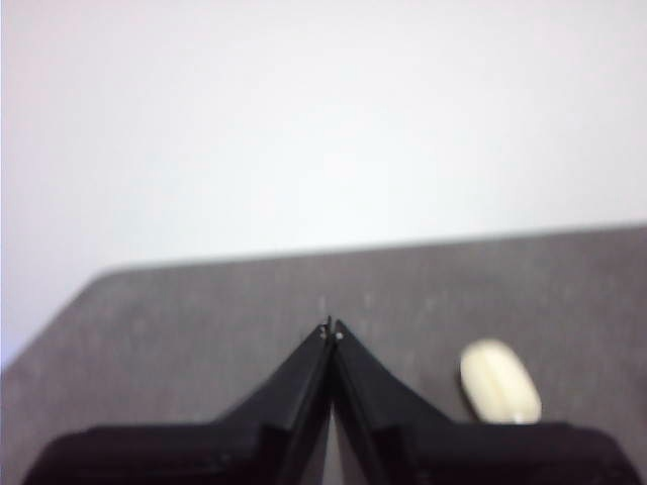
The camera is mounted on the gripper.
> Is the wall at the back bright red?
No, it's white.
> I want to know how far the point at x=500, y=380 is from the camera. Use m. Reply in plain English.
Depth: 0.384 metres.
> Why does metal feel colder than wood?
Metal conducts heat away from your skin faster than wood does.
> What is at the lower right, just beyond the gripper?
It is a pale, rounded, oblong object.
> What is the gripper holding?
Nothing
